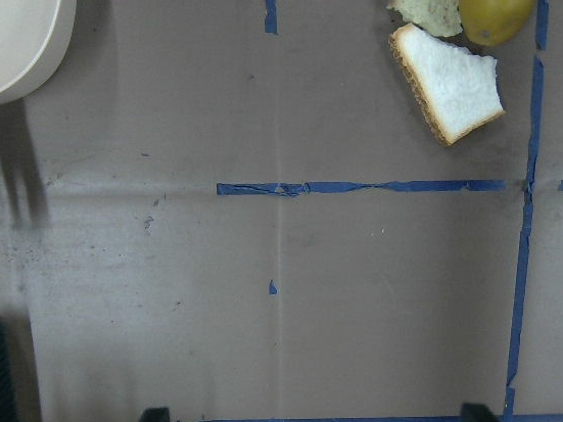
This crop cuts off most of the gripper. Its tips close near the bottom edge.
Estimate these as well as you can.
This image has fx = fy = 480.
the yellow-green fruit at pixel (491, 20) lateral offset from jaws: right by 15.4 cm
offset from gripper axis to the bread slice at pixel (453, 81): right by 13.9 cm, then up by 17.0 cm
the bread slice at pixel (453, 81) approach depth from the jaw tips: 26.9 cm
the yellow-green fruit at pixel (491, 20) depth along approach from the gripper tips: 23.2 cm
